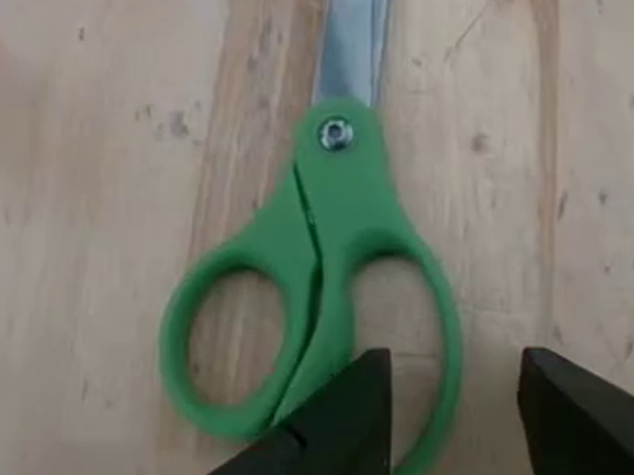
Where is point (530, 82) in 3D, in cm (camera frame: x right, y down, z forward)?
(4.3, -3.1, 11.8)

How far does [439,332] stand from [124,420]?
0.06m

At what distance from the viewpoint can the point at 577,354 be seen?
0.10m

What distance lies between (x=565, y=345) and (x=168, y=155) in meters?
0.09

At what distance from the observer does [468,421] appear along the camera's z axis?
0.10 meters

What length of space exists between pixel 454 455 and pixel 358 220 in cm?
4.6

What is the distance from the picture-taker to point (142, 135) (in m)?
0.14

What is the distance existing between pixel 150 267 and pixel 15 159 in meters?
0.04

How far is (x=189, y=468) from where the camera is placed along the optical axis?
0.375 feet

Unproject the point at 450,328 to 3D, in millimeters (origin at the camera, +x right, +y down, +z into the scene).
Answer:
(24, 17, 107)

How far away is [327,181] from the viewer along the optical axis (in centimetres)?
11.8

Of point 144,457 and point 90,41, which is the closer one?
point 144,457

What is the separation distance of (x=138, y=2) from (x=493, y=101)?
0.08 meters

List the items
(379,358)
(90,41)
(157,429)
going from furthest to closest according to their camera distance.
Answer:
(90,41) > (157,429) > (379,358)

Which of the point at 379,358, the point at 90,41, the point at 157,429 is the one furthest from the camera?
the point at 90,41

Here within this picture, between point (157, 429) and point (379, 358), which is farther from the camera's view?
point (157, 429)

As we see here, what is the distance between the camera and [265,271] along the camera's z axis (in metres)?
0.12

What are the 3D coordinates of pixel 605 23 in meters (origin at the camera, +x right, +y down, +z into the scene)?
(0.058, -0.043, 0.117)

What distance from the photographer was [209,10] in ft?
0.46

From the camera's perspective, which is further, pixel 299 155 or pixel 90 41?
pixel 90 41

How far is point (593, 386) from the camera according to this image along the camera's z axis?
8.1 centimetres

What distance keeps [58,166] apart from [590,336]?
11.4 centimetres

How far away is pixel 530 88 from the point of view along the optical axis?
0.12 meters
